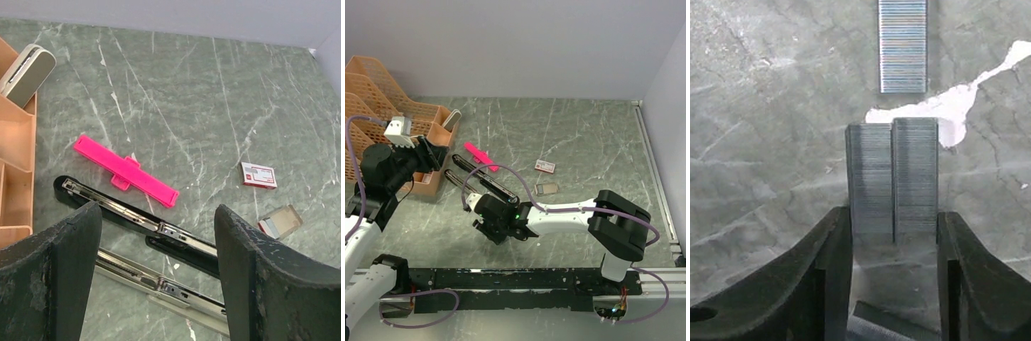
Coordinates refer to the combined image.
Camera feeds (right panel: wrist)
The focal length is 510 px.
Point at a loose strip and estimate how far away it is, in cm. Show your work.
Pixel: (903, 26)
Edge pixels: (879, 27), (927, 27)
Apparent span = 927 - 879 = 48 px
Physical span ≈ 1.2 cm
Depth = focal length * physical span / apparent span = 510 * 1.2 / 48 = 12.8 cm
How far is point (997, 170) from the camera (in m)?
0.147
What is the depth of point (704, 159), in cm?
14.8
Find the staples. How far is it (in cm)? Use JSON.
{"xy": [892, 178], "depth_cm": 14.8}
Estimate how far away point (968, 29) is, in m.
0.136
